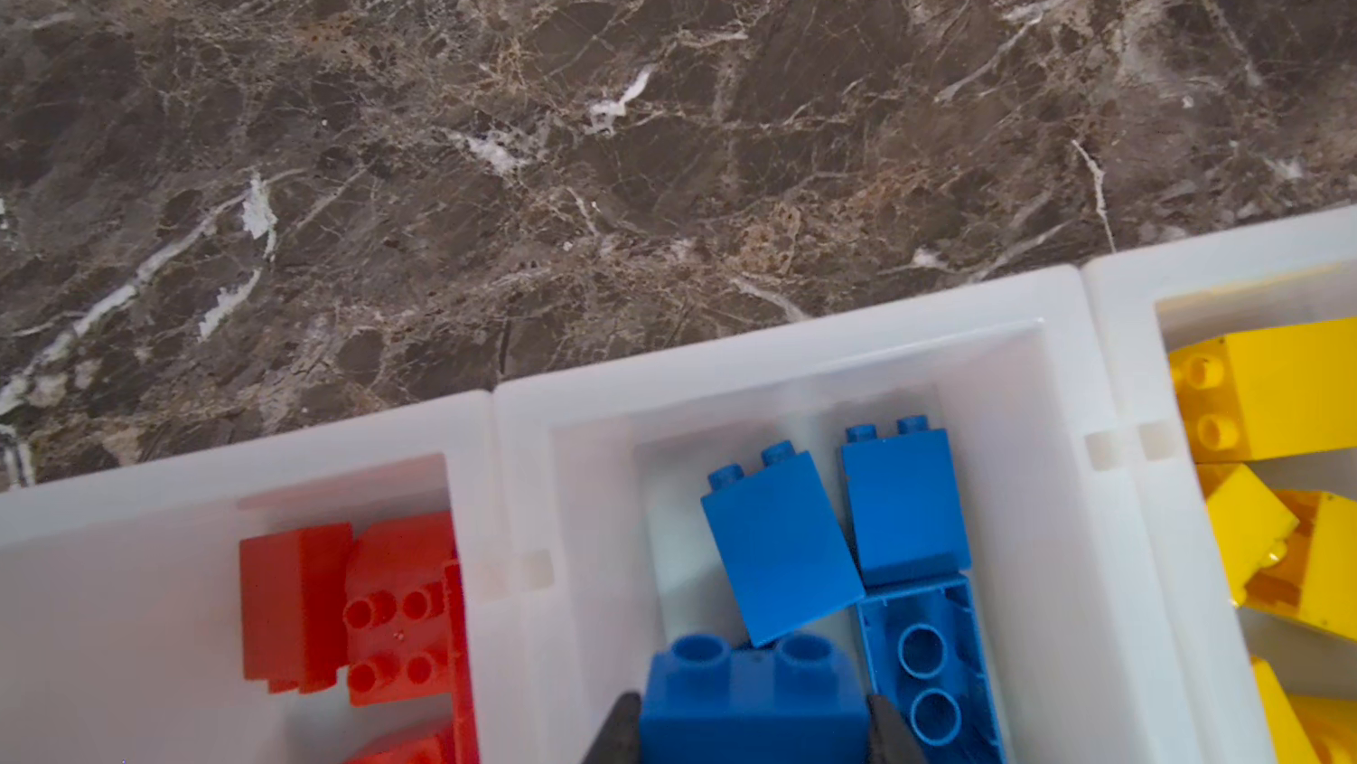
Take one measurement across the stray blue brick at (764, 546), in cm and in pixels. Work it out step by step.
Physical size ≈ 3.2 cm
Endpoints: (723, 562), (837, 519)
Size in pixels = sqrt((837 - 723)^2 + (562 - 519)^2) = 122 px
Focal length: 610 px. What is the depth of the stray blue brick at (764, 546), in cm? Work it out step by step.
Distance = focal length * physical size / size in pixels = 610 * 3.2 / 122 = 16.0 cm
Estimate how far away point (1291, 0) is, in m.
0.211
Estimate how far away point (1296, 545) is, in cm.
15.9
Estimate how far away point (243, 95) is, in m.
0.222
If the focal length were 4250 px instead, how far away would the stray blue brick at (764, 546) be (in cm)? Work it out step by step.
Distance = focal length * physical size / size in pixels = 4250 * 3.2 / 122 = 111.5 cm
